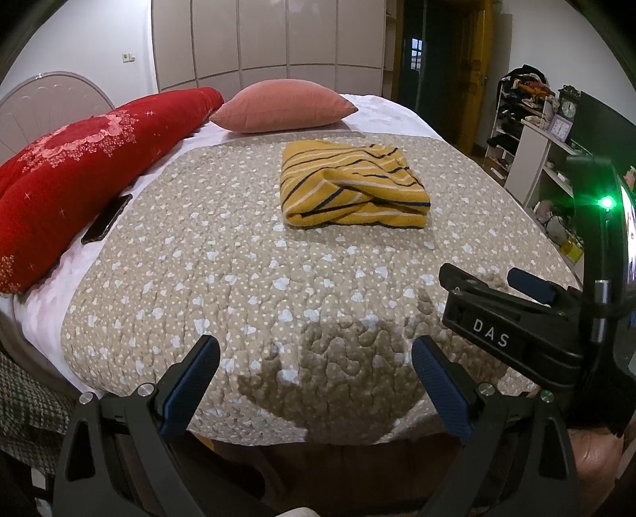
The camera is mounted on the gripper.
What's the straight distance from the spot at [188, 288] over to the spot at [422, 78], in cm? Answer in JSON.
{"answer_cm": 345.9}
Depth check: which is nearer the camera, the spot at [185, 416] or the spot at [145, 378]? Answer in JSON.
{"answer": "spot at [185, 416]"}
What is the Euclidean distance between the spot at [401, 109] and the spot at [384, 102], in cm? Answer in JSON.
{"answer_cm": 15.4}
